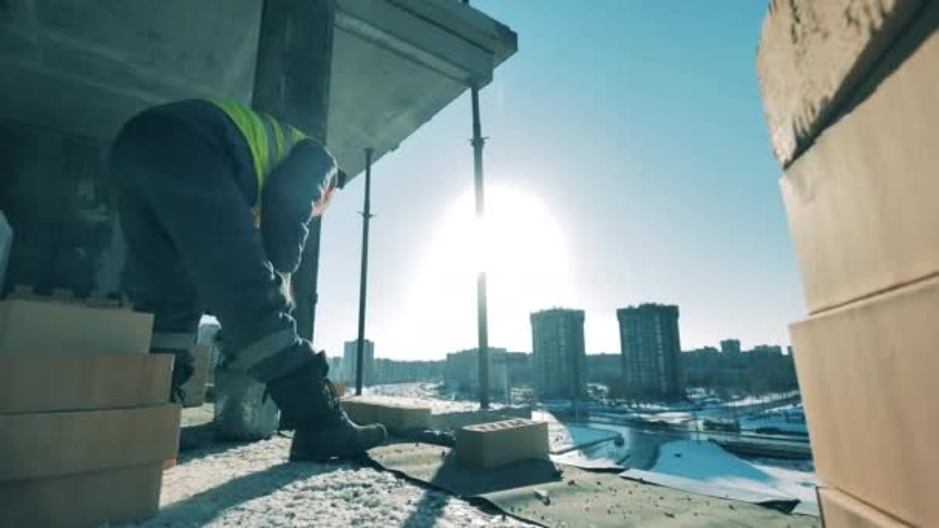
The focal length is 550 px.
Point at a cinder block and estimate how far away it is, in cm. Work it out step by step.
Pixel: (502, 443)
Edges: (457, 448), (547, 437)
Apparent size = sqrt((547 - 457)^2 + (448 - 437)^2) = 91 px
True size: about 27.3 cm
Distance from the camera = focal length * true size / apparent size = 550 * 27.3 / 91 = 165.0 cm
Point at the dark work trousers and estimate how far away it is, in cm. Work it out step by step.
Pixel: (200, 244)
Edges: (138, 118), (264, 380)
Apparent size = sqrt((264 - 138)^2 + (380 - 118)^2) = 291 px
True size: about 73.1 cm
Distance from the camera = focal length * true size / apparent size = 550 * 73.1 / 291 = 138.2 cm
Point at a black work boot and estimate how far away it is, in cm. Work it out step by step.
Pixel: (320, 417)
Edges: (283, 377), (359, 456)
Apparent size = sqrt((359 - 283)^2 + (456 - 377)^2) = 110 px
True size: about 31.0 cm
Distance from the camera = focal length * true size / apparent size = 550 * 31.0 / 110 = 155.0 cm
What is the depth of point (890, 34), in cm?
58.9
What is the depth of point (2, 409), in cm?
102.4
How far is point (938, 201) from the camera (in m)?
0.55
